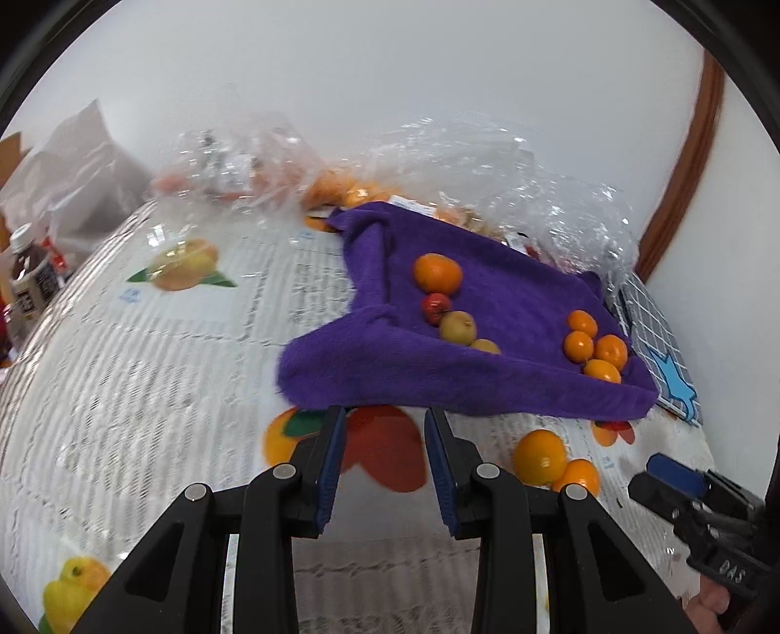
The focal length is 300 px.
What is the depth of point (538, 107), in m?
0.337
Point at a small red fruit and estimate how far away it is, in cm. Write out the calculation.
Position in the image: (435, 306)
Edges: (426, 317), (445, 295)
Size in the image = sqrt((445 - 426)^2 + (317 - 295)^2) = 29 px
True size: about 2.2 cm
Depth = focal length * true size / size in the image = 300 * 2.2 / 29 = 22.8 cm
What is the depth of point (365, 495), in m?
0.123
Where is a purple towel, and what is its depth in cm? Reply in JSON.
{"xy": [512, 302], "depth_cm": 30.2}
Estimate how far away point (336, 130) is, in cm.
34.9
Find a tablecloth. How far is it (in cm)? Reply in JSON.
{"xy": [146, 389], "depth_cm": 11.7}
